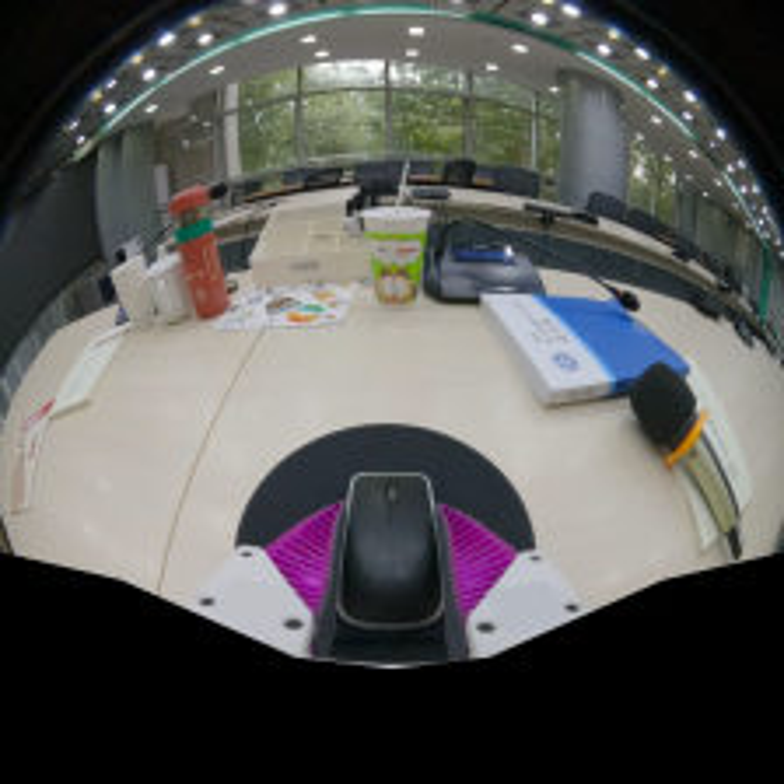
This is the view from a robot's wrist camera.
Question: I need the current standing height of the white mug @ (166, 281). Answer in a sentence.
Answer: The white mug @ (166, 281) rises 11.2 cm from the table.

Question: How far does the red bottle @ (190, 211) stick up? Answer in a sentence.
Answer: In this pose, the height of the red bottle @ (190, 211) is 20.5 cm.

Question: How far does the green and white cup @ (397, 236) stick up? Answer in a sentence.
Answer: The green and white cup @ (397, 236) stands 13.5 cm high.

